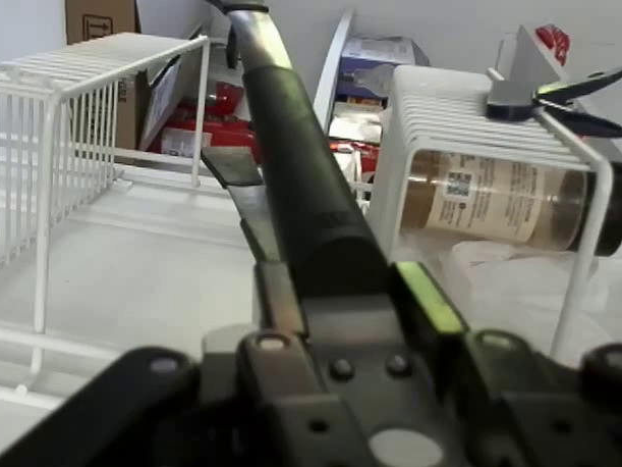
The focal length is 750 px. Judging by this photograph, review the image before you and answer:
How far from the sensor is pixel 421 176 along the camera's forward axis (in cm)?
34.4

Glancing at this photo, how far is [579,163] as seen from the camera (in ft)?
0.929

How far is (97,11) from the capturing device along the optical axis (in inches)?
41.17

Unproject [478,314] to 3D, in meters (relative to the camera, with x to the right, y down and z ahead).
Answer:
(0.069, 0.034, 0.326)

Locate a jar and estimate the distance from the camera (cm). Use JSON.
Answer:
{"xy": [495, 199], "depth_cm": 34.5}

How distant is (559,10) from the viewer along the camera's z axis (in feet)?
5.287

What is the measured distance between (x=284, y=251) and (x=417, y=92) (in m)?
0.255

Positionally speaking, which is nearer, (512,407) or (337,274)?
(512,407)

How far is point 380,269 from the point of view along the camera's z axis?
167mm

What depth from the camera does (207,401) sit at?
11.8 cm

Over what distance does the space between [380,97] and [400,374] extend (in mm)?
1200

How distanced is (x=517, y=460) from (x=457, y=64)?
163.7 cm

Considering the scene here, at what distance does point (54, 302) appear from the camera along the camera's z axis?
0.384 meters

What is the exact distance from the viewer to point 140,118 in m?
1.141

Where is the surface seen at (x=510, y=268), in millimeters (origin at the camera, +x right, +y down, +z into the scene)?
(86, 15, 342)

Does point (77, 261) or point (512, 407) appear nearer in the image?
point (512, 407)

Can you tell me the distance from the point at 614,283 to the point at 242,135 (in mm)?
1121

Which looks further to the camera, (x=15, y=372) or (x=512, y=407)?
(x=15, y=372)
